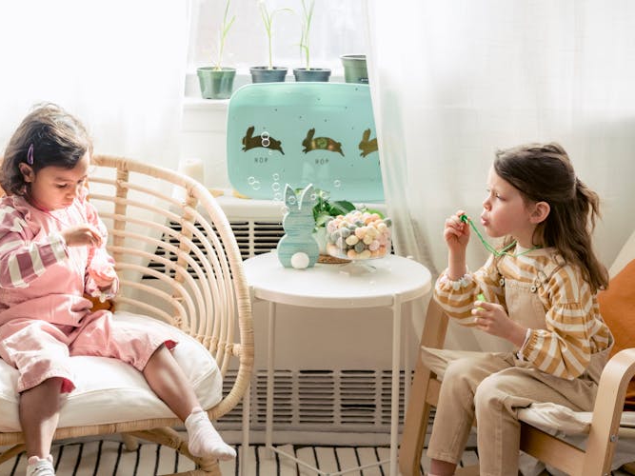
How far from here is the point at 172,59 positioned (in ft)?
7.61

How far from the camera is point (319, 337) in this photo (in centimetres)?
256

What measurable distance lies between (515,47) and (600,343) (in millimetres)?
803

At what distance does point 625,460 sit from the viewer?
213 cm

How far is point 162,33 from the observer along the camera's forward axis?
7.54 feet

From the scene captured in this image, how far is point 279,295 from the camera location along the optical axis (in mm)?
2054

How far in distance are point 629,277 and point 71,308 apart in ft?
4.19

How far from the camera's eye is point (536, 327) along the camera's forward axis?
6.44 ft

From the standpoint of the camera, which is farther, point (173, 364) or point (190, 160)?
point (190, 160)

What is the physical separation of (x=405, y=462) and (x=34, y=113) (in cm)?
119

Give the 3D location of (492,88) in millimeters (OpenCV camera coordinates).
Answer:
(442, -379, 2388)

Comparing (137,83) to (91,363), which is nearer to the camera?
(91,363)

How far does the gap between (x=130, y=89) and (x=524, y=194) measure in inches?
39.5

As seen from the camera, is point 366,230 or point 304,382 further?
point 304,382

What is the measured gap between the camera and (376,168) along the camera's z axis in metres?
2.46

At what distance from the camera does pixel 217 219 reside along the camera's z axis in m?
2.11

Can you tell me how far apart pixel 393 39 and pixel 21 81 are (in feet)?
3.02

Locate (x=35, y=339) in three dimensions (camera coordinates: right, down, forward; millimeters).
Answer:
(-572, 206, 1908)

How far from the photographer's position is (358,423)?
8.60ft

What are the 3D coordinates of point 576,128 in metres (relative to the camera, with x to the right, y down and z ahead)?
(0.66, -0.28, 2.42)

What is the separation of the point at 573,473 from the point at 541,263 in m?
0.42
